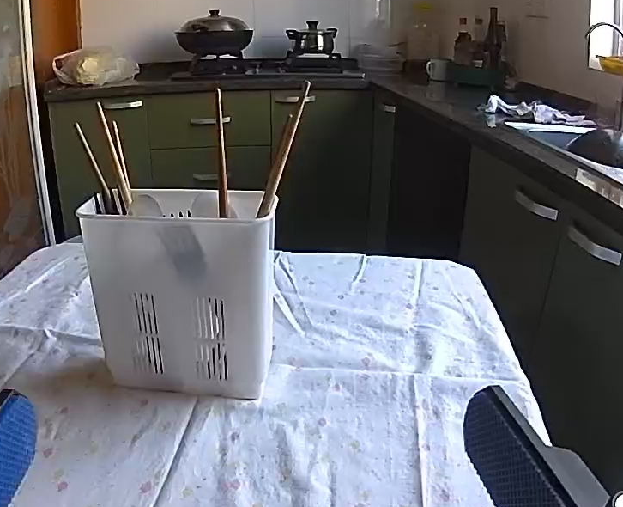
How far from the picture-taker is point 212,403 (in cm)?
41.2

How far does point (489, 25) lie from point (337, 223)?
1.047m

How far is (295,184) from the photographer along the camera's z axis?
2109mm

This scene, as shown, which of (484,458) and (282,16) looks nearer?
(484,458)

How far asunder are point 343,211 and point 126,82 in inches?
40.53

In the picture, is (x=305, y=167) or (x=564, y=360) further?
(x=305, y=167)

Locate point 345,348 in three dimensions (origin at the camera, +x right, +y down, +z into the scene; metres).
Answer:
(0.033, 0.089, 0.493)

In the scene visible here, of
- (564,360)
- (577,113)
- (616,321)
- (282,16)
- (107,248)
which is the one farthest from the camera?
(282,16)

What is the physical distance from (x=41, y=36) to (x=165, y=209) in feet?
6.090

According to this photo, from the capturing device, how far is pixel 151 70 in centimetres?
213.4

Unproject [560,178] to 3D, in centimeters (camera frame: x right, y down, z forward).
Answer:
(42.1, -12.3, 81.4)

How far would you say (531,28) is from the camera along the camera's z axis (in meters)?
1.744

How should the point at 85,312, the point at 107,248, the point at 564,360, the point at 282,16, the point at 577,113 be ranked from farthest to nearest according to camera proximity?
the point at 282,16
the point at 577,113
the point at 564,360
the point at 85,312
the point at 107,248

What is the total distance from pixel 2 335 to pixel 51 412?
14.8cm

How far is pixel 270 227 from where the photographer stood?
1.202ft

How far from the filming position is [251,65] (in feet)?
6.764

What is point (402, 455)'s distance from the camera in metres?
0.369

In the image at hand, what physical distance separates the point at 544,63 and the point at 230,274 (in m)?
1.769

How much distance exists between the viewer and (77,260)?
65.2 centimetres

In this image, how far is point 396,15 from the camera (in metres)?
2.412

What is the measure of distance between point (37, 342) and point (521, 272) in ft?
2.788

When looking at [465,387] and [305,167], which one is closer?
[465,387]

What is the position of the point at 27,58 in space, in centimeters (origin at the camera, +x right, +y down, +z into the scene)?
(-102.1, -72.3, 164.6)
